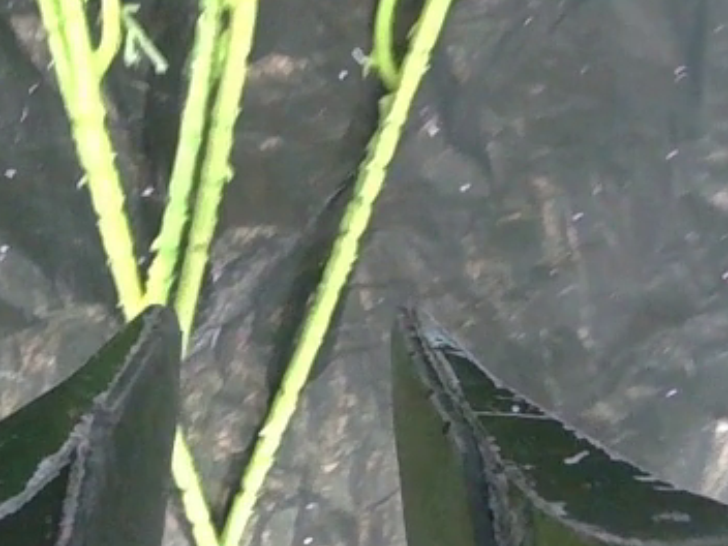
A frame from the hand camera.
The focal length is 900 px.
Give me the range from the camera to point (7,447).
Its depth is about 3.4 inches.

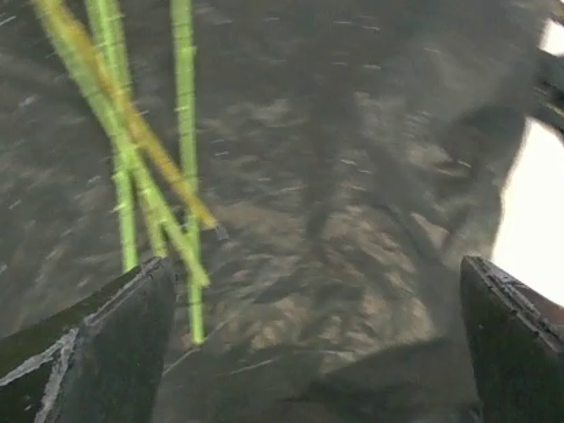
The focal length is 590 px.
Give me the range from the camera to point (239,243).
Its depth is about 14.1 inches.

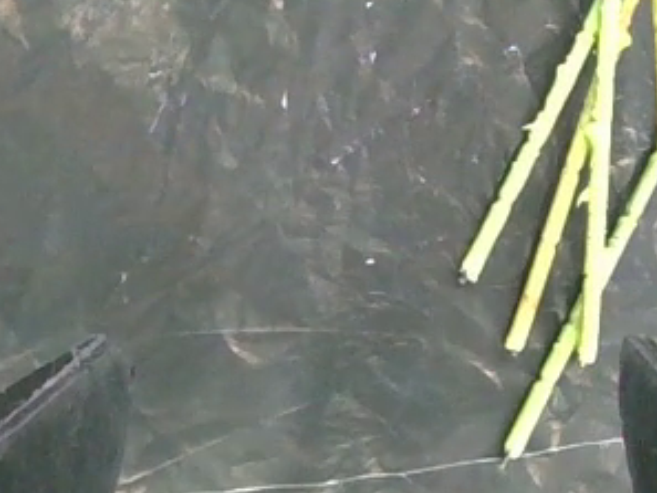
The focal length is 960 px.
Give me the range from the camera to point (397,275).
Its depth is about 9.7 inches.

